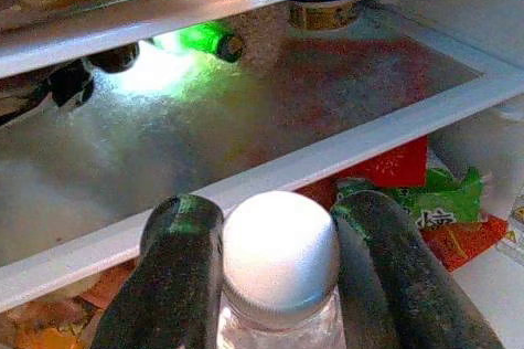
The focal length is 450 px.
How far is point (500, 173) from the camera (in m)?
0.51
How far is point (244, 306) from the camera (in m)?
0.09
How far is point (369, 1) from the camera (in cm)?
58.3
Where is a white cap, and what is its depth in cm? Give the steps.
Position in the image: (280, 250)
Edge pixels: (279, 191), (284, 327)
Apparent span = sqrt((284 - 279)^2 + (327 - 191)^2) = 136 px
Real span ≈ 2.9 cm
Distance = focal length * real span / apparent span = 450 * 2.9 / 136 = 9.6 cm
